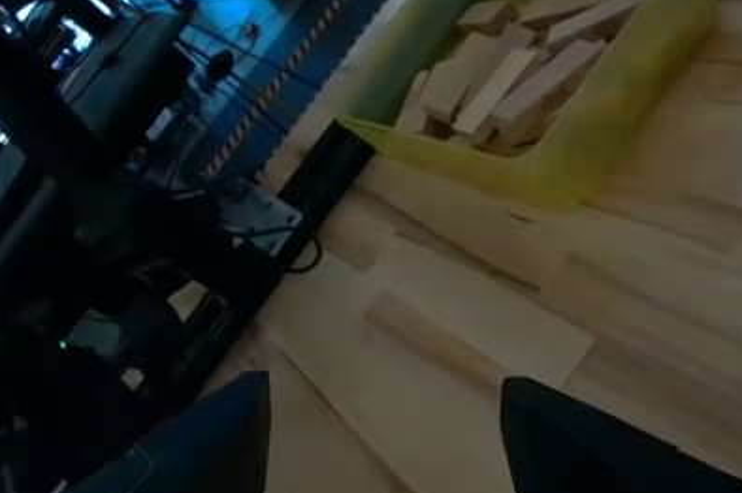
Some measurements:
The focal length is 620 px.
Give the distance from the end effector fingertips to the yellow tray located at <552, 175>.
0.292 m
